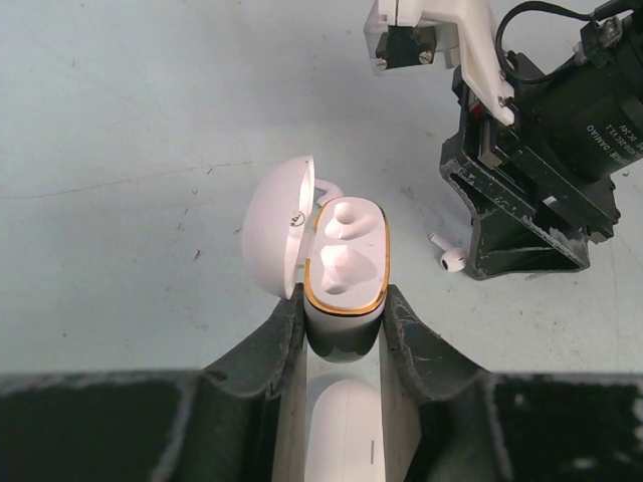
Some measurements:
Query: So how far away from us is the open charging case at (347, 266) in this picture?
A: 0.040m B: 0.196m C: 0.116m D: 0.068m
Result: C
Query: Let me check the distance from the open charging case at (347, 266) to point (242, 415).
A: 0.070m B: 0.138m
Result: A
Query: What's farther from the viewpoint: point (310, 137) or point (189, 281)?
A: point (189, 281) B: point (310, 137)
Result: B
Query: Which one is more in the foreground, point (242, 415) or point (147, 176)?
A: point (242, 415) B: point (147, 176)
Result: A
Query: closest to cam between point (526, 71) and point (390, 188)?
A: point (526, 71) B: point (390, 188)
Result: A
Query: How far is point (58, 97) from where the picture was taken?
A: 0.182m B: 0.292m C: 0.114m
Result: B
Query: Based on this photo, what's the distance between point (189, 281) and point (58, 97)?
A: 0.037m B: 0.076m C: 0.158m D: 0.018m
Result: C
